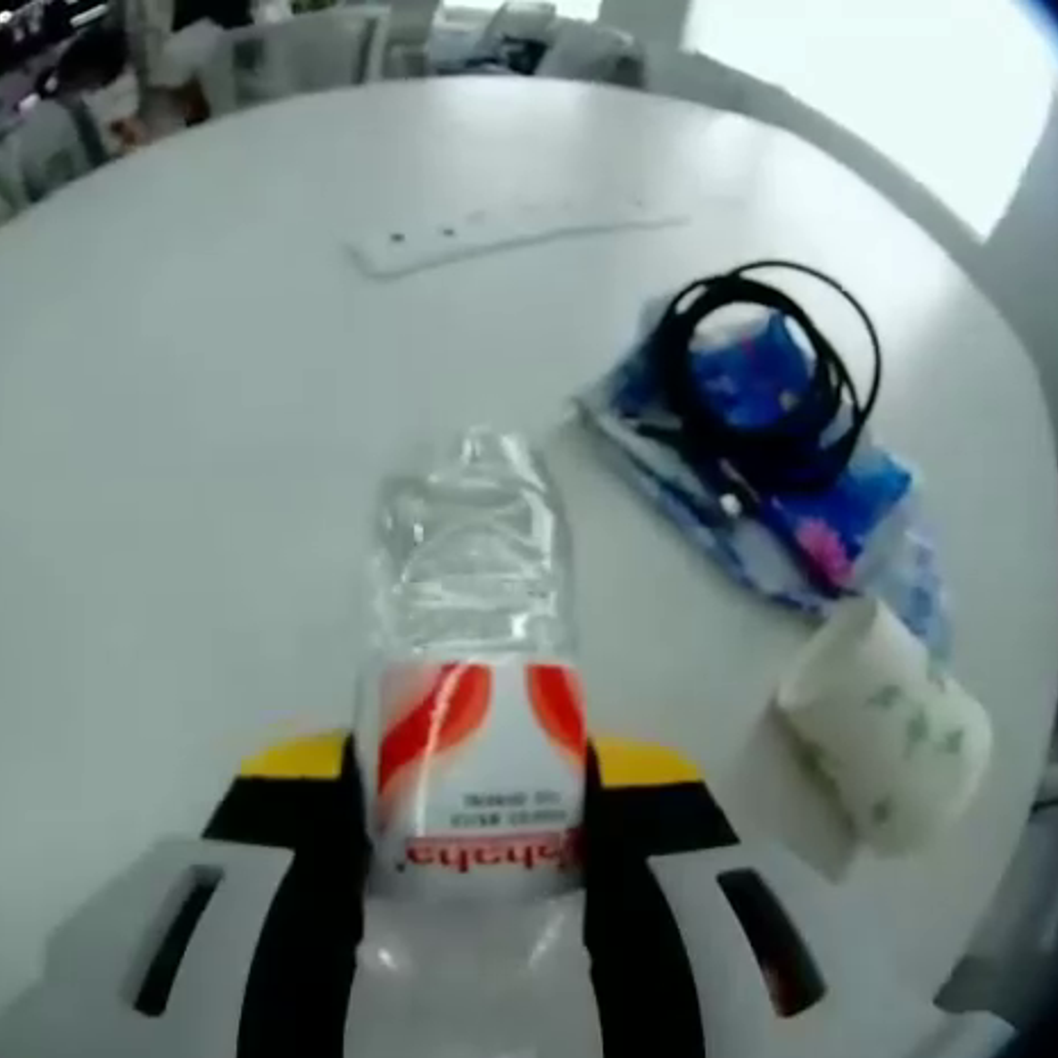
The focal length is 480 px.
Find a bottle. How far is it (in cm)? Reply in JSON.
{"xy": [469, 726], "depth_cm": 8.6}
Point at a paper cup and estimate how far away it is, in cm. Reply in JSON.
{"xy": [847, 722], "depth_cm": 10.8}
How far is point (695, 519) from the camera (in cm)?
17.6
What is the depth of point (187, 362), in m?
0.204
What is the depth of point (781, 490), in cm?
16.9
